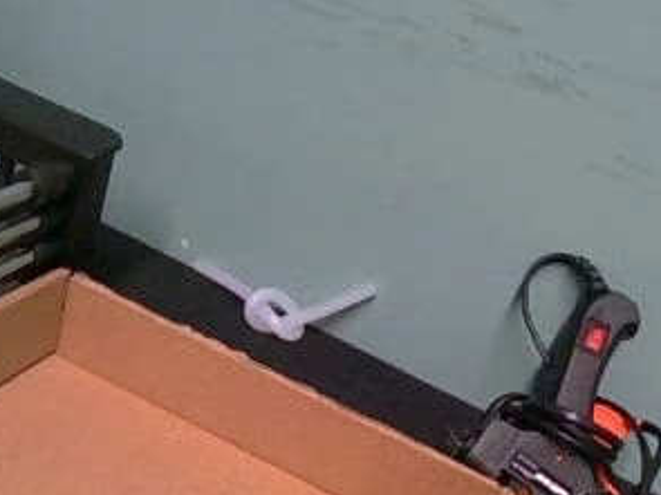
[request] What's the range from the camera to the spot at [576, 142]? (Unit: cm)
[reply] 37.4 centimeters.
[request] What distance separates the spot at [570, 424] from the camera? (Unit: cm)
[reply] Somewhere near 34.6 centimeters.
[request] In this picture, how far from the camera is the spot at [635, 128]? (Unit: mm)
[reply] Roughly 362 millimeters.
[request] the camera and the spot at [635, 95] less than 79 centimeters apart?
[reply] Yes.
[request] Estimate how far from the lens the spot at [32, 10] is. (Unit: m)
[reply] Roughly 0.476 meters from the viewpoint.
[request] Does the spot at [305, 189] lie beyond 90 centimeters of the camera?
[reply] No.
